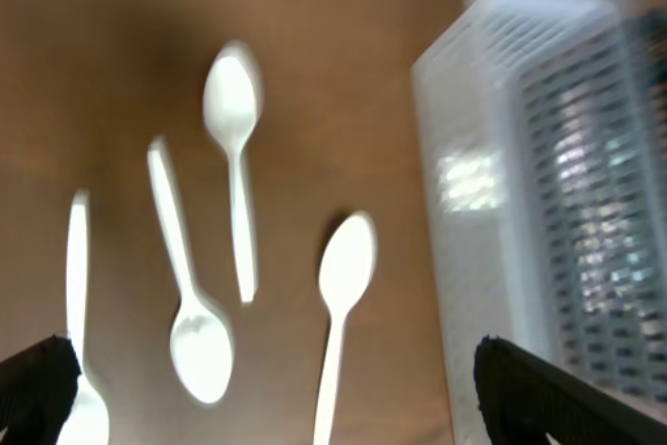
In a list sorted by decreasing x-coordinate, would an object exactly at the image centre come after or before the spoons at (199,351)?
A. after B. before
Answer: B
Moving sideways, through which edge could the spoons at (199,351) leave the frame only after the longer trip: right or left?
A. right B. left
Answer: A
